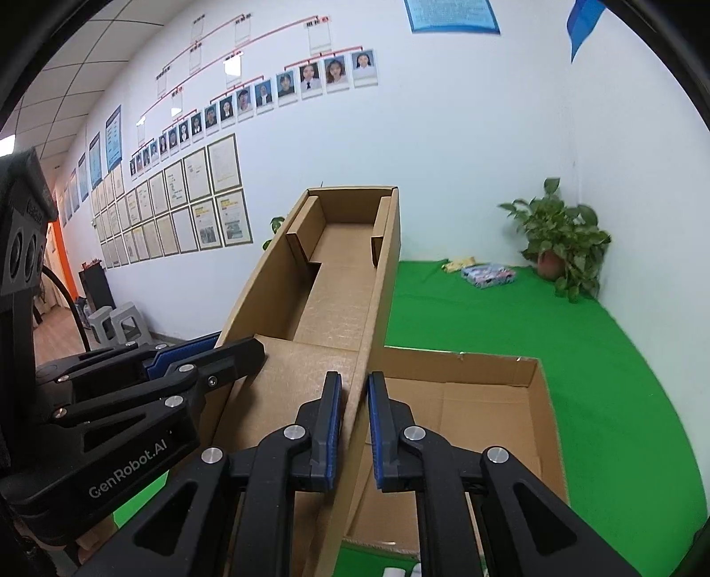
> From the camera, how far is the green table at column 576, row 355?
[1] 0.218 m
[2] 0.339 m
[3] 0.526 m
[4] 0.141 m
3
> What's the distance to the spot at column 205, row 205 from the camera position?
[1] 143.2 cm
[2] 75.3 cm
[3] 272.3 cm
1
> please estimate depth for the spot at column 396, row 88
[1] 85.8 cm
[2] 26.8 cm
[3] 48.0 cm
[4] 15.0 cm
1
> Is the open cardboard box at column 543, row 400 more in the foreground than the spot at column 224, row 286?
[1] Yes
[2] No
1
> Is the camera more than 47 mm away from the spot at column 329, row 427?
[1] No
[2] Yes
2
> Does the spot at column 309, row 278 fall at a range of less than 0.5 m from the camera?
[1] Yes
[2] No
1
